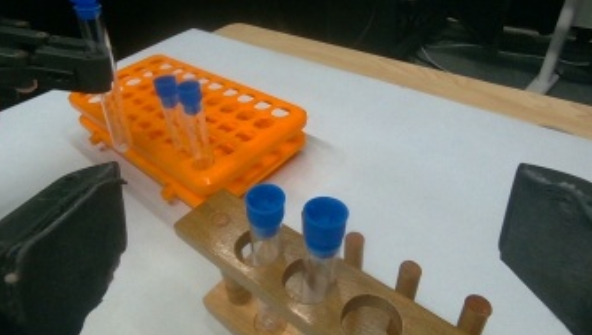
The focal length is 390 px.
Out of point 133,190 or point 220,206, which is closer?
point 220,206

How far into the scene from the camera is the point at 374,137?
38.3cm

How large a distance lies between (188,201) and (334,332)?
186mm

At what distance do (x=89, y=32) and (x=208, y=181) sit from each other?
123 millimetres

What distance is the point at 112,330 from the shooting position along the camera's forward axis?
24.4 centimetres

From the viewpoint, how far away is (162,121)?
34.6 cm

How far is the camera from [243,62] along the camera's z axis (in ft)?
1.76

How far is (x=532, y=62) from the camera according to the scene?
176.6cm

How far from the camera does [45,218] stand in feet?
0.20

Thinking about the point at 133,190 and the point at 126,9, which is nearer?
the point at 133,190

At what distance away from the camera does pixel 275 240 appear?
0.545 ft

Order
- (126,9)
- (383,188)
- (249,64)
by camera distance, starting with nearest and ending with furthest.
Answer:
(383,188)
(249,64)
(126,9)

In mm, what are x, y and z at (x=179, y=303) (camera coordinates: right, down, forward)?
(-78, 91, 256)

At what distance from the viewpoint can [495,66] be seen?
176.6 cm

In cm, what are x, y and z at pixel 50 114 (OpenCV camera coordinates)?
(-31.1, -6.7, 46.6)

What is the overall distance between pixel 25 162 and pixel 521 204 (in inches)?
17.93

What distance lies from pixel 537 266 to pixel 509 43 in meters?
2.19

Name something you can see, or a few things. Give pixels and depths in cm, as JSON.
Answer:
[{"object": "wooden rack", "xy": [358, 316], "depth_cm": 17.4}]
